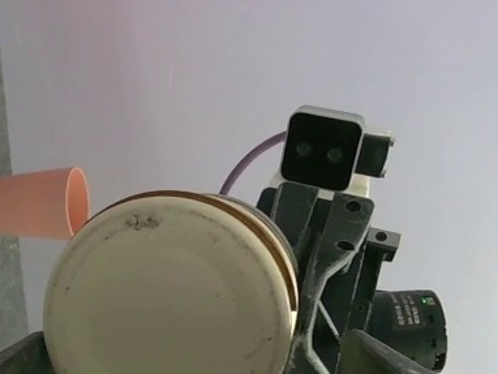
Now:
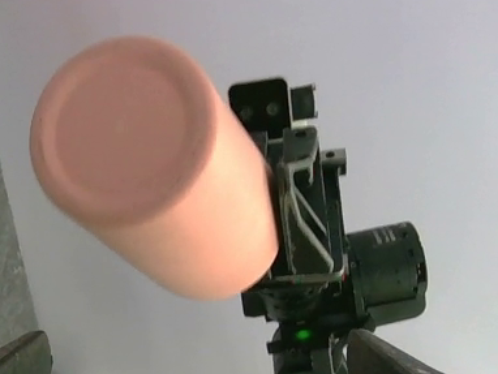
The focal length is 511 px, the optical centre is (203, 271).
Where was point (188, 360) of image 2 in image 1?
hidden
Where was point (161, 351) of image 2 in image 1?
hidden
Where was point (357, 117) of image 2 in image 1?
hidden
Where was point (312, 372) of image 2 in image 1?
moved
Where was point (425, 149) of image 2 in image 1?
[402, 173]
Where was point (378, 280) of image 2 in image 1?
moved
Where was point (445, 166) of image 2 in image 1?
[418, 190]
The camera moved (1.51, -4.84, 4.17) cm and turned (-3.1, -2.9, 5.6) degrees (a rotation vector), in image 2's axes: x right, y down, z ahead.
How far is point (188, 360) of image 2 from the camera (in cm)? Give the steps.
Match in image 1: hidden, so can't triangulate
Estimated depth: about 79.2 cm
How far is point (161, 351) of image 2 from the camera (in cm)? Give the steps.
Match in image 1: hidden, so can't triangulate
Estimated depth: about 79.2 cm
